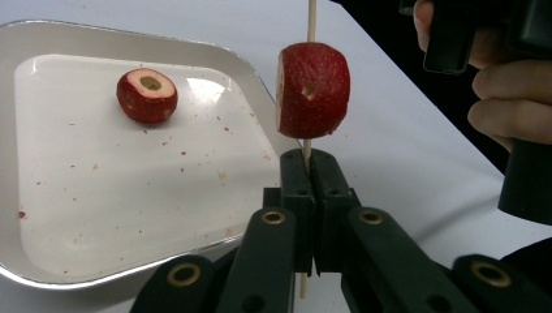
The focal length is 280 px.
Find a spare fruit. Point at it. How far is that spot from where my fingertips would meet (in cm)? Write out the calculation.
Where the fingertips would meet: at (300, 175), depth: about 11.4 cm
Spare fruit: at (146, 95), depth: about 14.9 cm
Ahead = object depth - fingertip depth = 14.9 - 11.4 = 3.5 cm
Right of the fingertips: about -7.8 cm
Down from the fingertips: about -4.0 cm
Straight-line distance = sqrt(ahead^2 + right^2 + down^2) = sqrt(3.5^2 + (-7.8)^2 + (-4.0)^2) = 9.4 cm
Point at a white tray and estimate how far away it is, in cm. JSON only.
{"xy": [39, 260], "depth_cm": 10.4}
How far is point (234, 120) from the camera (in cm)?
19.9
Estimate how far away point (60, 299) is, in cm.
10.2
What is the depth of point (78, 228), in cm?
11.6
